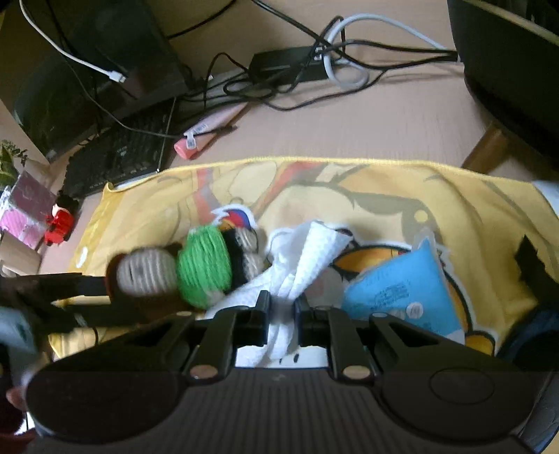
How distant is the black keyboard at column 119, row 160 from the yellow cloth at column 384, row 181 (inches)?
It's about 15.6 inches.
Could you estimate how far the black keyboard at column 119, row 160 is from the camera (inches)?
It's 14.3 inches away.
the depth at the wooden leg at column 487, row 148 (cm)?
Estimated at 14.7 centimetres.
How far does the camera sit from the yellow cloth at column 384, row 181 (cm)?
Roughly 20.0 centimetres from the viewpoint.
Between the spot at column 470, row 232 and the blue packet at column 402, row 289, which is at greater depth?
That would be the spot at column 470, row 232.
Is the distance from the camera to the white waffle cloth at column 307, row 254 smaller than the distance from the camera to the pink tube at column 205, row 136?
Yes
